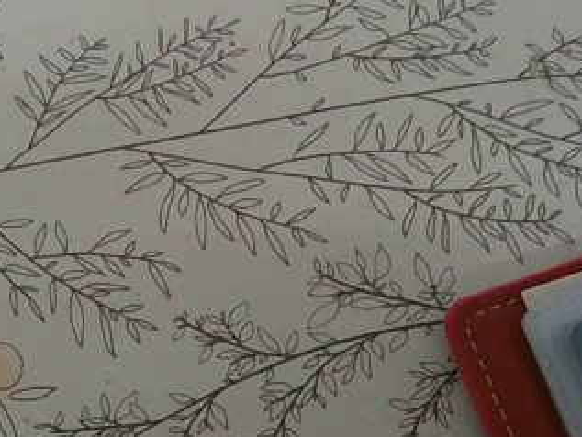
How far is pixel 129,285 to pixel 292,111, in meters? 0.047 m
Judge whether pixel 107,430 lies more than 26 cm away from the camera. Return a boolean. False
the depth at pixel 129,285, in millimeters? 137 mm
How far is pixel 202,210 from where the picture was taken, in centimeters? 14.0 cm
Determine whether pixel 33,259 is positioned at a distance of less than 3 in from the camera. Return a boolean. False
